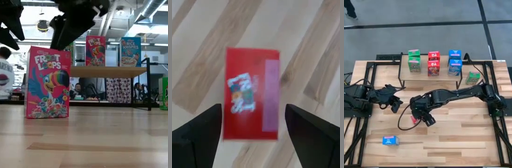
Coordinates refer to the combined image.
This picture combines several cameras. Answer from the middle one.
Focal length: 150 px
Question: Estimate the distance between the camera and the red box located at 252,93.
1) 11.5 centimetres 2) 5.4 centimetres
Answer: 1

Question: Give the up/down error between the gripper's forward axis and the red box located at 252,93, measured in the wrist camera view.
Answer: 0.9 centimetres up

